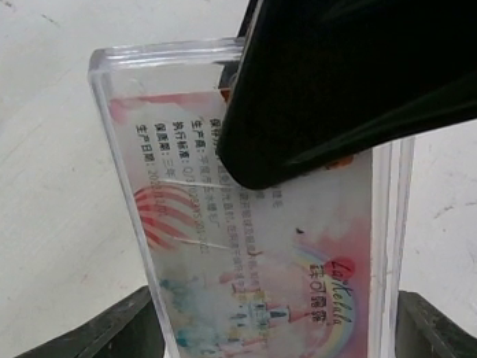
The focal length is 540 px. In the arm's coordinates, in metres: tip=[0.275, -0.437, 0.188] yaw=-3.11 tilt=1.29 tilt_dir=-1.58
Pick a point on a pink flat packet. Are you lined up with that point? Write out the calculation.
Pink flat packet: pixel (270, 253)
Going straight down, the gripper lands at: (280, 303)
Error right in the picture ~ -0.006 m
Error up in the picture ~ 0.003 m
Picture right, in the arm's axes = (cos(yaw), sin(yaw)) = (cos(-3.11), sin(-3.11)) = (-1.000, -0.032)
Picture up, in the arm's axes = (-sin(yaw), cos(yaw)) = (0.032, -1.000)
Move = error right * picture right + error up * picture up = -0.006 * (-1.000, -0.032) + 0.003 * (0.032, -1.000) = (0.006, -0.003) m
New position = tip + move = (0.275, -0.437) + (0.006, -0.003) = (0.281, -0.440) m
Length of the move = sqrt(0.006**2 + (-0.003)**2) = 0.007 m
Lined up (within 0.02 m)? 0.007 < 0.02, so yes
